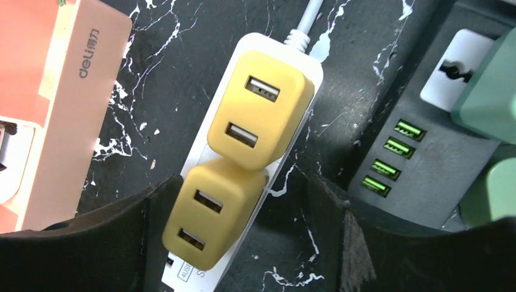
After mirroring the image horizontally, which of the two has the smaller x coordinate, the socket strip @ 183,278 or the yellow plug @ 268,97?
a: the socket strip b: the yellow plug
Answer: b
If the socket strip @ 183,278 and the yellow plug swapped places, which one would move rightward in the picture, the socket strip @ 183,278 or the yellow plug?
a: the yellow plug b: the socket strip
Answer: b
Which is nearer to bumping into the top border of the picture: the black power strip @ 427,158 or the yellow plug?
a: the black power strip b: the yellow plug
Answer: b
